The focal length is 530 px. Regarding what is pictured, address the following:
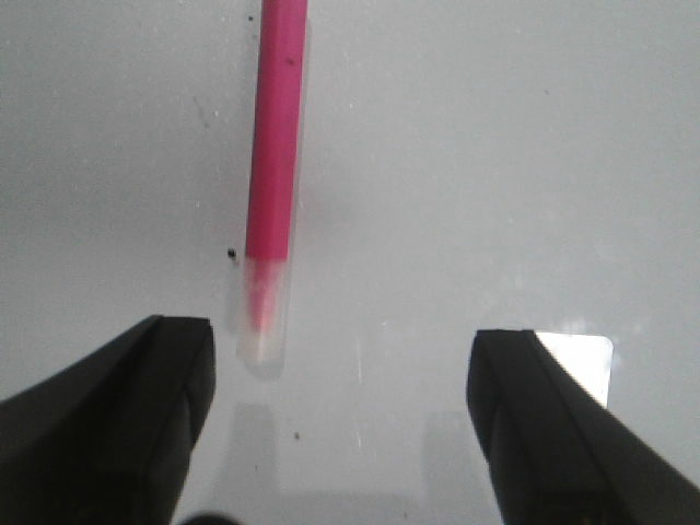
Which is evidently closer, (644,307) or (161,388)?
(161,388)

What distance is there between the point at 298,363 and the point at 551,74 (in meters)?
0.147

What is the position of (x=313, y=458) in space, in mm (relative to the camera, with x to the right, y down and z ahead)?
(-15, 86, 209)

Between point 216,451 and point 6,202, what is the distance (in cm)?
12.2

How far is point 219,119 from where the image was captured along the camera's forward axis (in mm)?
203

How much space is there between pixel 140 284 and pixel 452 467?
0.458 feet

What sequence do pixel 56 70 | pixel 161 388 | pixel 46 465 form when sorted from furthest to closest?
pixel 56 70 > pixel 161 388 > pixel 46 465

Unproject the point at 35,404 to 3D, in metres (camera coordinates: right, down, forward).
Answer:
(-0.045, 0.024, 0.077)

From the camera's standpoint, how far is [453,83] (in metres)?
0.205

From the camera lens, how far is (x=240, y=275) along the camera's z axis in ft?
0.673

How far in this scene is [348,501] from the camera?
8.29 inches

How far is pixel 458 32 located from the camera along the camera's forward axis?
20.5cm

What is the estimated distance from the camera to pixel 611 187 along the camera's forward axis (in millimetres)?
209

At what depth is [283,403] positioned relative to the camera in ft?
0.683

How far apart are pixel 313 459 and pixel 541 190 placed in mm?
137

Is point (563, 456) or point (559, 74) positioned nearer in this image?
point (563, 456)

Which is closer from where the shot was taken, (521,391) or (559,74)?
(521,391)

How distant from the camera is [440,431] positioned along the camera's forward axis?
8.29 inches

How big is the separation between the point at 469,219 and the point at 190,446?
0.464 feet

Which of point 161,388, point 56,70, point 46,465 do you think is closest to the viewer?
point 46,465

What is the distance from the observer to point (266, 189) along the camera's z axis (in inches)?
7.64

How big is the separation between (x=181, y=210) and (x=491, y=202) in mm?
119

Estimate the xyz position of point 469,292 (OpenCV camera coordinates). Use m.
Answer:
(0.046, 0.021, 0.208)
